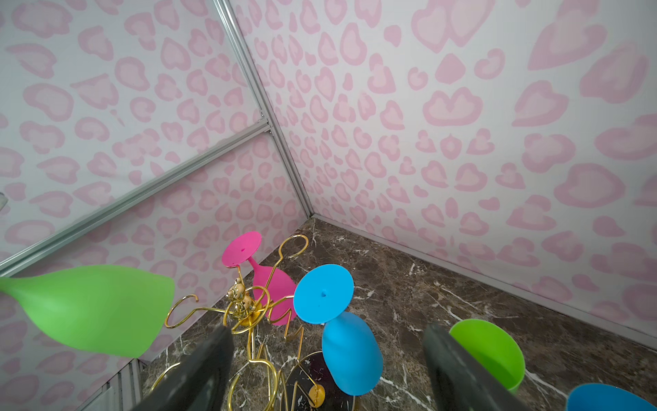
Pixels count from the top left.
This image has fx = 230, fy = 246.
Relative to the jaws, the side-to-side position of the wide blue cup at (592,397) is 0.289 metres right.
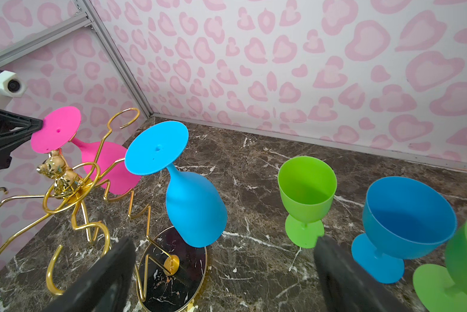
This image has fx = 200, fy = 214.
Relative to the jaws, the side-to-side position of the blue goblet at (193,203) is 0.036 metres left.
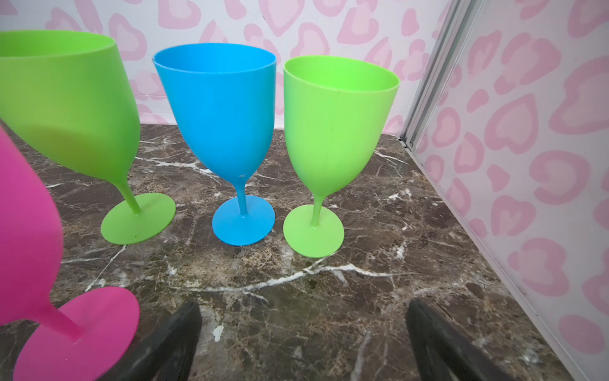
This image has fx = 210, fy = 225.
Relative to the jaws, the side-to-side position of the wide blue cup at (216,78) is 0.049 metres left.
